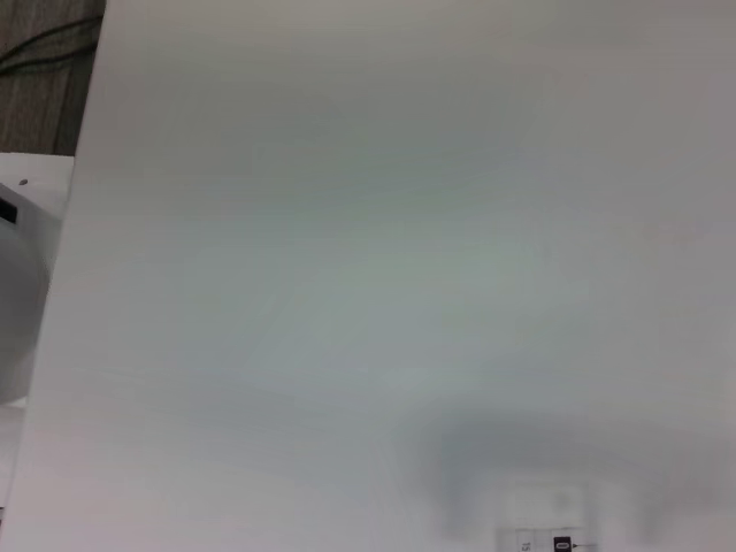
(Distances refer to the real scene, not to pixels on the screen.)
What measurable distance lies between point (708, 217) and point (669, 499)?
0.310 ft

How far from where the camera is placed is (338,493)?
22.8 cm

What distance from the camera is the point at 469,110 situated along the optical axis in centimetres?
25.5

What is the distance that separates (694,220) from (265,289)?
0.490 ft

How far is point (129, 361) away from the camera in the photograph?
0.243 m

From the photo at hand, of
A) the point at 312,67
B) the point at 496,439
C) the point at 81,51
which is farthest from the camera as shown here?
the point at 81,51

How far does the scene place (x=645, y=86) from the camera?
252 mm

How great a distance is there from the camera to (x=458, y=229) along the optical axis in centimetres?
24.5

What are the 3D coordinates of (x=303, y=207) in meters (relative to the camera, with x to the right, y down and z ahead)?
(-0.026, -0.025, 0.251)

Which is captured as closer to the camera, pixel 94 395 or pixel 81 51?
pixel 94 395

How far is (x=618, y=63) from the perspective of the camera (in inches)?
10.03

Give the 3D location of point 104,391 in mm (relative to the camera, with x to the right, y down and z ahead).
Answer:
(-93, 39, 241)

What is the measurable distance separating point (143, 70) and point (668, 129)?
0.639ft

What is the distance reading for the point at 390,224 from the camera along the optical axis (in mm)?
247

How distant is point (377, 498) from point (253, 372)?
0.059 meters

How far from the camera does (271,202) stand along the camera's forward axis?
9.92 inches

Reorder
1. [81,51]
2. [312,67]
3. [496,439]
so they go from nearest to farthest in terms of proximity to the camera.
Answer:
[496,439], [312,67], [81,51]

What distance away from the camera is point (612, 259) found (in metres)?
0.239

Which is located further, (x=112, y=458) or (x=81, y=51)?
(x=81, y=51)

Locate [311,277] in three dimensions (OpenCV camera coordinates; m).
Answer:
(-0.023, 0.000, 0.245)

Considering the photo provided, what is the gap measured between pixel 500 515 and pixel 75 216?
182 millimetres

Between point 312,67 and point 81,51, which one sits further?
point 81,51
